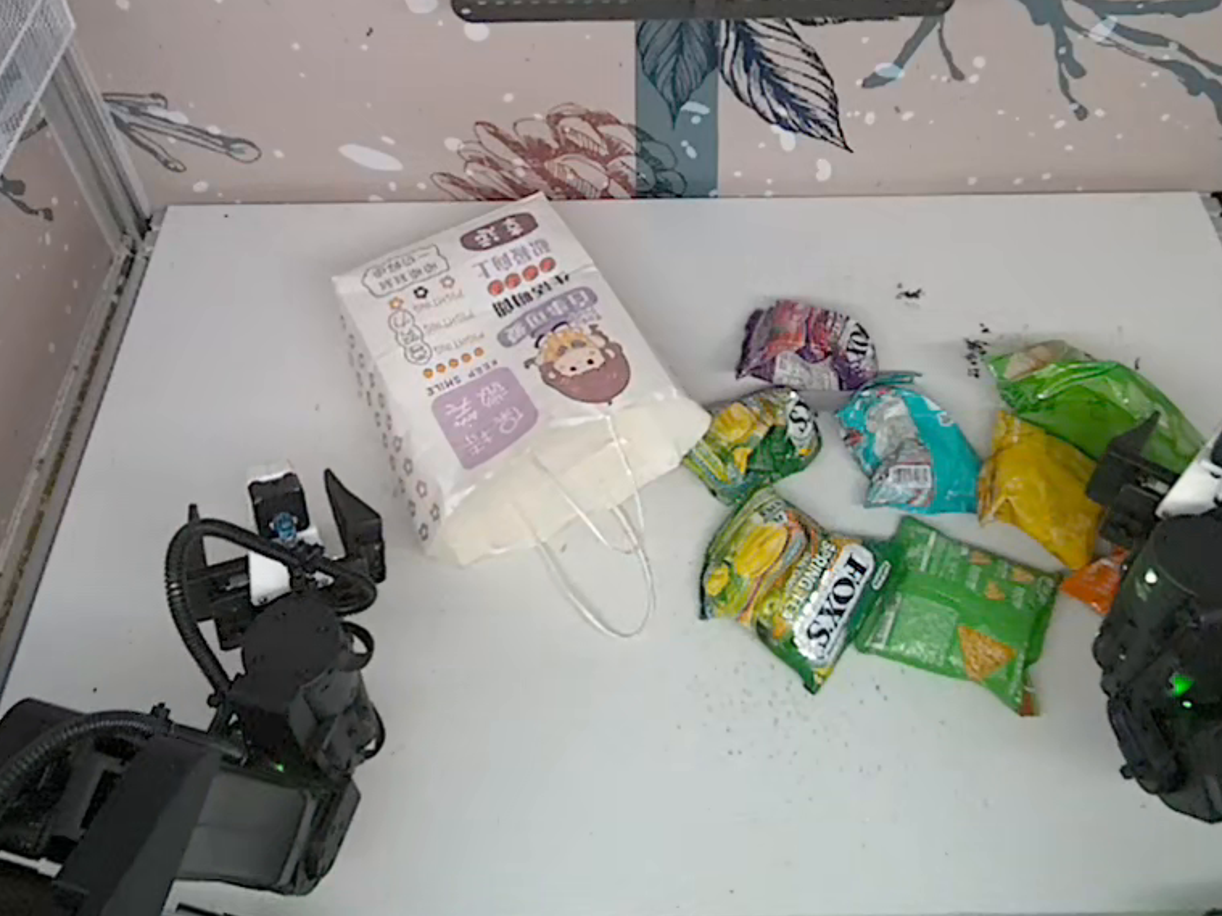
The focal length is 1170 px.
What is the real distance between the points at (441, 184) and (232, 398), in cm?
32.1
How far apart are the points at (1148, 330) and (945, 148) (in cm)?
27.0
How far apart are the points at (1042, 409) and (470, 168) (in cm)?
61.4
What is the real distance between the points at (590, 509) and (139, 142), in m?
0.617
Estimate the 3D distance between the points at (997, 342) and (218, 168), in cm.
81.0
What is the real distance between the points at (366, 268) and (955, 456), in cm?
53.2
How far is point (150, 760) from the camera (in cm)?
48.6
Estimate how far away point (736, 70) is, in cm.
115.7
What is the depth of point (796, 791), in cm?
85.4
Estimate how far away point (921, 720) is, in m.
0.886
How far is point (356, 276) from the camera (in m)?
1.022
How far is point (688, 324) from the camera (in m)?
1.120
